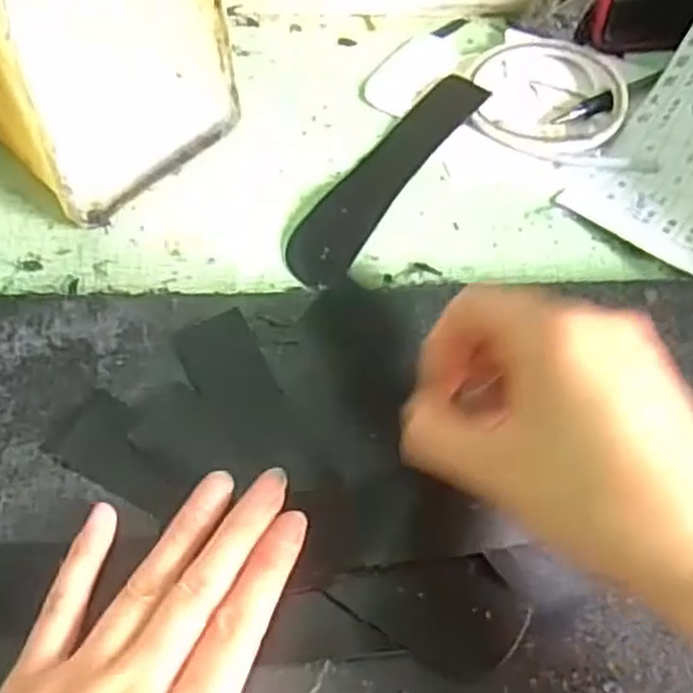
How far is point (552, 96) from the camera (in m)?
0.44
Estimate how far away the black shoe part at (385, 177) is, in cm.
42.4
